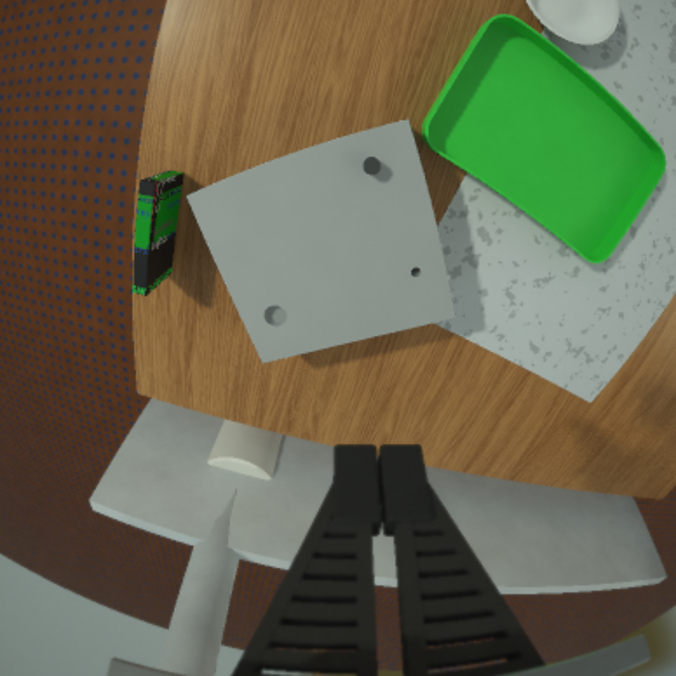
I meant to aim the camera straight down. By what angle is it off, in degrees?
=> 31
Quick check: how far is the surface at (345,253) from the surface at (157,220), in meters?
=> 0.137
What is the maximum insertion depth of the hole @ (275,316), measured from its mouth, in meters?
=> 0.006
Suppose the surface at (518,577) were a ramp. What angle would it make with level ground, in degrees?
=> 88
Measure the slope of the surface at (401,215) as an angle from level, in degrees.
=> 0
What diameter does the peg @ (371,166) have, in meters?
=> 0.011
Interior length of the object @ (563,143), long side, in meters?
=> 0.173
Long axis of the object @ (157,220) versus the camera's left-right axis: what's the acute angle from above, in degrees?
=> 74
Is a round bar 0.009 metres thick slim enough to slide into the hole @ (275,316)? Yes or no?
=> yes
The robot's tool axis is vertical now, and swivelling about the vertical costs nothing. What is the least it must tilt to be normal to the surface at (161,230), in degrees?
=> 90
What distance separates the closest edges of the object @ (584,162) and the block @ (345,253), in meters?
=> 0.010
